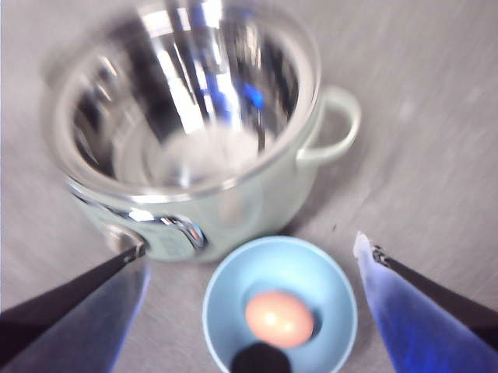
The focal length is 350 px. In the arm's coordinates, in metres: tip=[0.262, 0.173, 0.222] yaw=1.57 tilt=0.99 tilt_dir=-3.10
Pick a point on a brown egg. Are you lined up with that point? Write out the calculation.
Brown egg: pixel (278, 318)
Going straight down, the gripper lands at: (267, 353)
Gap right in the picture ≈ 0.011 m
Gap up in the picture ≈ 0.021 m
Picture right, in the arm's axes = (cos(yaw), sin(yaw)) = (cos(1.57), sin(1.57)) = (0.001, 1.000)
Picture up, in the arm's axes = (-sin(yaw), cos(yaw)) = (-1.000, 0.001)
Move = gap right × picture right + gap up × picture up = 0.011 × (0.001, 1.000) + 0.021 × (-1.000, 0.001) = (-0.021, 0.011) m
Goal = tip + move = (0.262, 0.173) + (-0.021, 0.011) = (0.241, 0.184) m
Length of the move = √((-0.021)² + 0.011²) = 0.024 m
Lined up (within 0.02 m)? 0.024 ≥ 0.02, so no
